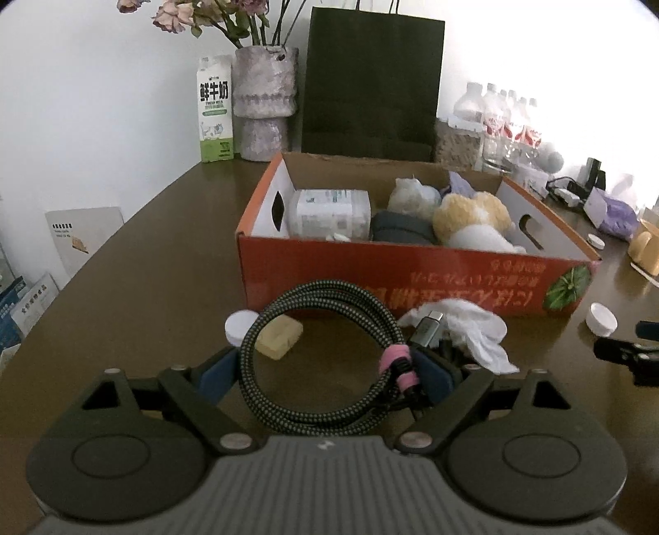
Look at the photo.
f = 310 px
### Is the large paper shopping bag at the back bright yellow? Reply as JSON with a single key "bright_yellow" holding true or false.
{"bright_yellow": false}

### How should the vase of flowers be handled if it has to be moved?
Hold it firmly around its body and keep it upright so that it doesn't tip and the flowers aren't crushed.

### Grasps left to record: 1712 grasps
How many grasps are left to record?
There are 1712 grasps left to record.

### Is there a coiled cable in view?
Yes, a dark braided cable is coiled up near the gripper.

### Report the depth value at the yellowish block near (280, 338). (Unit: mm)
208 mm

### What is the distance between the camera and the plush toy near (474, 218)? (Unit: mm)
275 mm

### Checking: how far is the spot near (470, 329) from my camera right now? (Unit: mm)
181 mm

